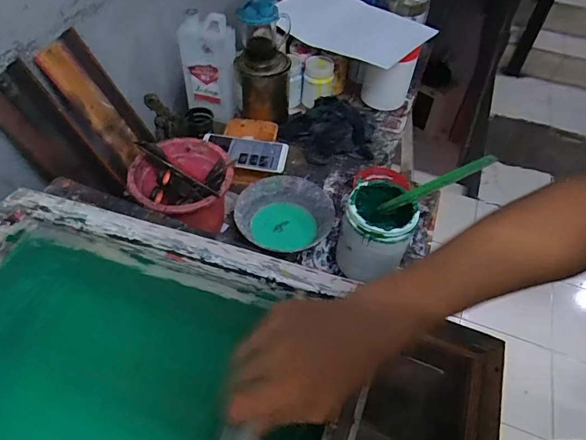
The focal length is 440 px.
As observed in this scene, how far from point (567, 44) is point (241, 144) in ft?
7.138

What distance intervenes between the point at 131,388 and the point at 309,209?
1.377 ft

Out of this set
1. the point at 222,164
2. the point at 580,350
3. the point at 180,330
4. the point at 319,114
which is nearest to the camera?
the point at 180,330

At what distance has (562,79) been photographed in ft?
7.370

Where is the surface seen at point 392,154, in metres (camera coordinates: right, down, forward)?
(0.204, -0.136, 0.901)

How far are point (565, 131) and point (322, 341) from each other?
8.039 ft

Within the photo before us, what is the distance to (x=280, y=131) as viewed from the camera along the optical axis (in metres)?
0.871

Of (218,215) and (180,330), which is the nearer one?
(180,330)

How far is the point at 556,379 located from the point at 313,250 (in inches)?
44.62

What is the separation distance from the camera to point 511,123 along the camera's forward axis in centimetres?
227.0

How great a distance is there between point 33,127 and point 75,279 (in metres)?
0.257

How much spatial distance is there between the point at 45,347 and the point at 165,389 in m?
0.125

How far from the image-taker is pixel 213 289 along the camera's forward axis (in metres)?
0.468

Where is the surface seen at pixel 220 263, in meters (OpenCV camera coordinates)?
(-0.075, 0.045, 0.448)

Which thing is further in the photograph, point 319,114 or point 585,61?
point 585,61

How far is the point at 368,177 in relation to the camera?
0.825 m

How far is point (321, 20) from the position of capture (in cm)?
102.5

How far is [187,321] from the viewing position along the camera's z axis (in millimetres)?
446

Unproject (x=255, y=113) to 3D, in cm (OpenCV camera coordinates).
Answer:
(-7.6, -21.4, 87.6)

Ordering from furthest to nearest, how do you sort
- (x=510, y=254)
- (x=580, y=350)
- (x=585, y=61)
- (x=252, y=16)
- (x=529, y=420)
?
(x=585, y=61) > (x=580, y=350) > (x=529, y=420) > (x=252, y=16) > (x=510, y=254)

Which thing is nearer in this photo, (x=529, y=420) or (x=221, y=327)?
(x=221, y=327)

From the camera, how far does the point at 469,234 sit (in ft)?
1.148

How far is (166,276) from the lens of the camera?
0.480 m
